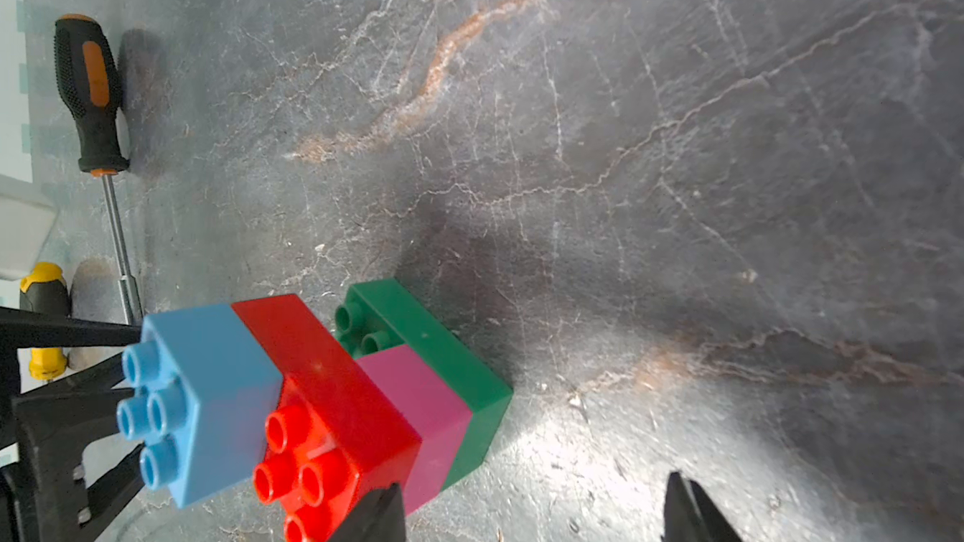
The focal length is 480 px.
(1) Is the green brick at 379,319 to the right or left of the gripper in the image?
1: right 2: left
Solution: 2
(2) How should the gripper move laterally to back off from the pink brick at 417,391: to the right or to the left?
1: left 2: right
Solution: 2
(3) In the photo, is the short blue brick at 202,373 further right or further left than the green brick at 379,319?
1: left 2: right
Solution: 1
